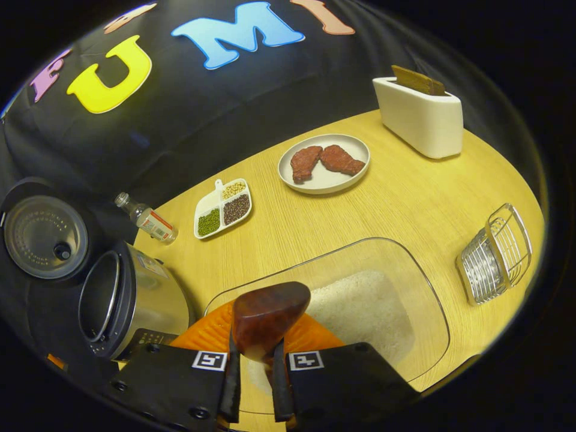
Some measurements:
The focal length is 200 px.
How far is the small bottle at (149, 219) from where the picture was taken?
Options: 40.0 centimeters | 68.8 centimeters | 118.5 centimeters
40.0 centimeters
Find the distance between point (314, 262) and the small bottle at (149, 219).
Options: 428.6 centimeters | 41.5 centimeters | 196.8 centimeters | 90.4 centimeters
41.5 centimeters
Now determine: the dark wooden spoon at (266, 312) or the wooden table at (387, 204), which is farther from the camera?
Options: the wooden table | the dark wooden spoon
the wooden table
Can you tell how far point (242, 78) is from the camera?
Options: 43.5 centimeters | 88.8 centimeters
43.5 centimeters
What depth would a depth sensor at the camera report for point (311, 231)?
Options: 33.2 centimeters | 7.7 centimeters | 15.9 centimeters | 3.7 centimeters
33.2 centimeters
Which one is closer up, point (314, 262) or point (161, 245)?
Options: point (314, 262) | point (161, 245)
point (314, 262)
